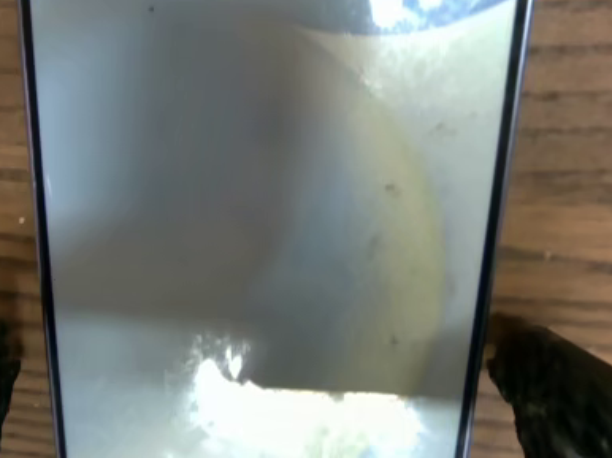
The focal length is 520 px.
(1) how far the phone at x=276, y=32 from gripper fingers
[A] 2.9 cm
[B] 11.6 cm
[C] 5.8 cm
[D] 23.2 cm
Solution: C
